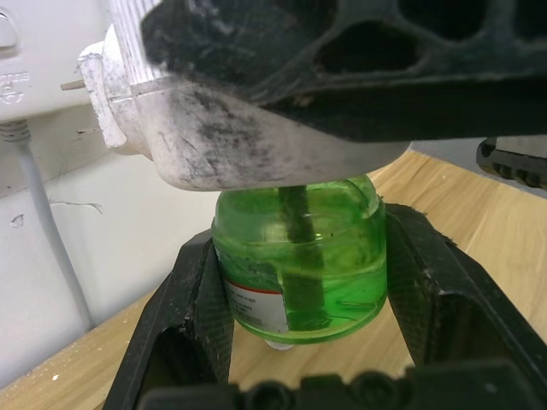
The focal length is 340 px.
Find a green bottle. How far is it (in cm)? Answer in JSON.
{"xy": [301, 249], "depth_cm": 7.0}
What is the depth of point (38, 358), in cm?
22.2
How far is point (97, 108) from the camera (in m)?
0.070
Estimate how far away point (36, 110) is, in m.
0.141
